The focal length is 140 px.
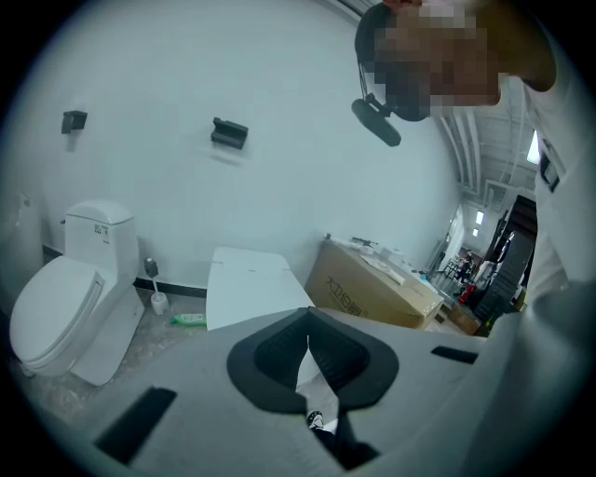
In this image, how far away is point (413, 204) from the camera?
1400mm

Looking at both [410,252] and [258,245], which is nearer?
[258,245]

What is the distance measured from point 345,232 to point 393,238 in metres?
0.780

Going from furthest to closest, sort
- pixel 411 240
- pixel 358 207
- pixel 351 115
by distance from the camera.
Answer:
pixel 411 240 → pixel 358 207 → pixel 351 115

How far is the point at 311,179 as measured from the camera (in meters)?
0.840

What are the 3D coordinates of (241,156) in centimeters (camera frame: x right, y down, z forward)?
(-31.8, -43.6, 64.2)

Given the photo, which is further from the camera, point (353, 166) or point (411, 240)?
point (411, 240)

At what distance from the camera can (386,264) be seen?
994mm

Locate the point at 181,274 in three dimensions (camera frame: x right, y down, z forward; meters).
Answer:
(-0.805, 0.235, 0.751)

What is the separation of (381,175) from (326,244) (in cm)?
74.9

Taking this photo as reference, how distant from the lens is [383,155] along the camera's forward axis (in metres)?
0.956

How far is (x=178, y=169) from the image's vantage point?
535 millimetres

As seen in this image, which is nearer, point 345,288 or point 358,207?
point 345,288

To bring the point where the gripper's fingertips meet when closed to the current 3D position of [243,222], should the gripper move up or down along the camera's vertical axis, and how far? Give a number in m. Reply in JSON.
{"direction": "up", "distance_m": 0.153}

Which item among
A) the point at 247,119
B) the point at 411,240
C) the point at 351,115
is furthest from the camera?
the point at 411,240

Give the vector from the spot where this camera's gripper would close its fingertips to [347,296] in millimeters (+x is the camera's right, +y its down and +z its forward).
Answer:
(259, 287, 664)

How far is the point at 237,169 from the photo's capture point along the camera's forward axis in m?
0.661

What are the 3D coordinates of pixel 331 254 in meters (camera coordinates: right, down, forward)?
(0.209, 0.111, 0.977)

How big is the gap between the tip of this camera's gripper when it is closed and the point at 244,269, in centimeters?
57.6

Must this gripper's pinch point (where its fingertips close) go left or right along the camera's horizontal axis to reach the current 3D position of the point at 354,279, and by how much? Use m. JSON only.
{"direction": "right", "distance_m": 0.290}

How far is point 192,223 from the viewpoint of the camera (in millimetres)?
673

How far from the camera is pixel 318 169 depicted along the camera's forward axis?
0.827 meters

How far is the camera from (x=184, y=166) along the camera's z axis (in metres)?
0.546

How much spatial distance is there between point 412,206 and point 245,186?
175.0cm

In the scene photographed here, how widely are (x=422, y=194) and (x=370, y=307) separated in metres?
1.663

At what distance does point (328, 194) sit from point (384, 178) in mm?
583

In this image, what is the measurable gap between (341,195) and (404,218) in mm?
1018
